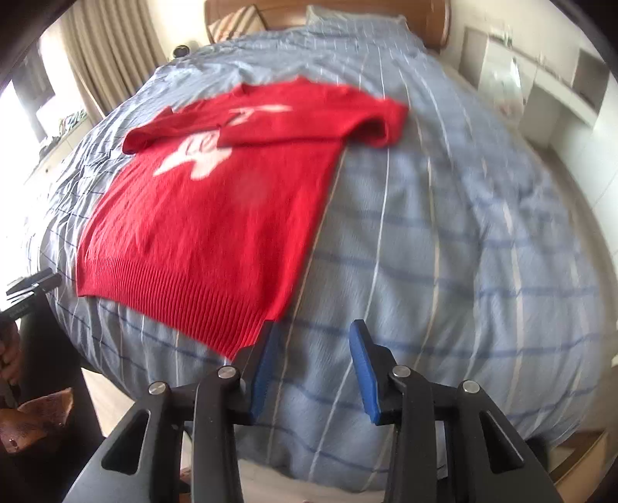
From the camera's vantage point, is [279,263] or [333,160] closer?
[279,263]

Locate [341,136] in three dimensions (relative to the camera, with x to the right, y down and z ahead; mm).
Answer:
(34, -149, 245)

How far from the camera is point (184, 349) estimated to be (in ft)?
0.561

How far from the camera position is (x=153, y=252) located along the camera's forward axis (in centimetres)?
18.9

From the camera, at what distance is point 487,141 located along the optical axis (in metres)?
0.244

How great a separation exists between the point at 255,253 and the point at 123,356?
200 mm

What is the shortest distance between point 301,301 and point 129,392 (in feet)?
0.779

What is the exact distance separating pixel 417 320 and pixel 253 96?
45.1cm

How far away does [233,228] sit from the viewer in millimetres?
192

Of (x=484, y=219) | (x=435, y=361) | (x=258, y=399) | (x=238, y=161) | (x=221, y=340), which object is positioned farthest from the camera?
(x=238, y=161)

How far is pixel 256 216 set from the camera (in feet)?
0.644

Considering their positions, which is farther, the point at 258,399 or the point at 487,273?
the point at 487,273

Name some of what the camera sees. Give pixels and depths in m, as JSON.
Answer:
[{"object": "sweater", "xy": [216, 231], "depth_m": 0.191}]

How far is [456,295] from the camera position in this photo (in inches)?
6.29

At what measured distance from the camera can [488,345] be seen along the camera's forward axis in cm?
14.1

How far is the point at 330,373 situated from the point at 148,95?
1.125 meters

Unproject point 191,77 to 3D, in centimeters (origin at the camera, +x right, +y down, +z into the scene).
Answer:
(-47.4, -73.7, 62.0)

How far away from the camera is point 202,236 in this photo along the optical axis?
19.0 cm
